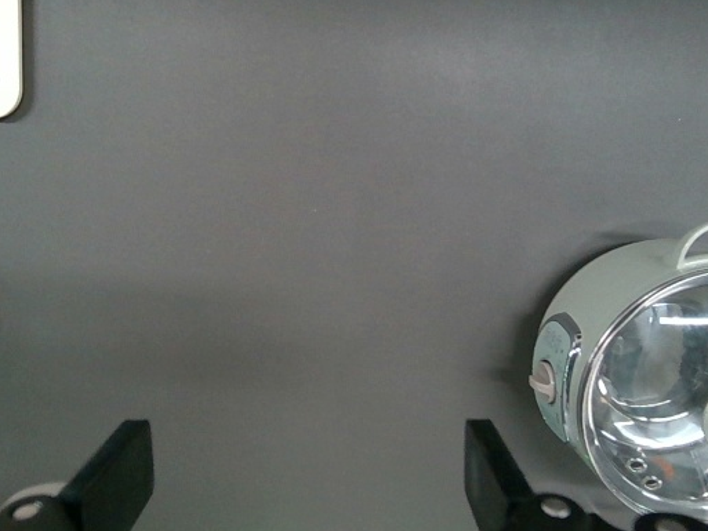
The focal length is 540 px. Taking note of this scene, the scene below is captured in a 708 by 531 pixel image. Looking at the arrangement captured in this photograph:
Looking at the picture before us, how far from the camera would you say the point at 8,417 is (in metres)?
0.625

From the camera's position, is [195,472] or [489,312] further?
[195,472]

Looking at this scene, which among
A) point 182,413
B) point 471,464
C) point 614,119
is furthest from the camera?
point 182,413

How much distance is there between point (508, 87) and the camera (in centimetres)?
53.9

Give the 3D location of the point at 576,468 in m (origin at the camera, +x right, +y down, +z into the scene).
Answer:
(0.257, 0.235, 0.632)

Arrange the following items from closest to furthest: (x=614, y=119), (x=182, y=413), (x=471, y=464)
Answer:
1. (x=471, y=464)
2. (x=614, y=119)
3. (x=182, y=413)

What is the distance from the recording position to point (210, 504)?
25.47 inches

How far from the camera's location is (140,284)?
1.930ft

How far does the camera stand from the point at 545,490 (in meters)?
0.638

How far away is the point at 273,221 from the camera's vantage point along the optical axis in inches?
22.48

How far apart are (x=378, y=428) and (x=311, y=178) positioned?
29.6 centimetres

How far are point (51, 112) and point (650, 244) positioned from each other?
627 mm

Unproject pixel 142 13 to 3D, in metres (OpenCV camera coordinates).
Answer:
(-0.215, -0.258, 0.526)

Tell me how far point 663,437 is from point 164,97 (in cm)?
61.9

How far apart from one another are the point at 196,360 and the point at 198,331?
3.5 cm

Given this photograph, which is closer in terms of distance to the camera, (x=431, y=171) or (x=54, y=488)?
(x=431, y=171)

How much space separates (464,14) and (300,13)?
16.3cm

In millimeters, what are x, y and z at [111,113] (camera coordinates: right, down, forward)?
(-257, -161, 548)

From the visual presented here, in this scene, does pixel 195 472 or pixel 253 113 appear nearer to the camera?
pixel 253 113

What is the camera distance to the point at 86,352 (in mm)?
607

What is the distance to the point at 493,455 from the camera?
0.130m

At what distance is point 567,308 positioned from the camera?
0.522 meters

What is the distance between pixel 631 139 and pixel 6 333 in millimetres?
719
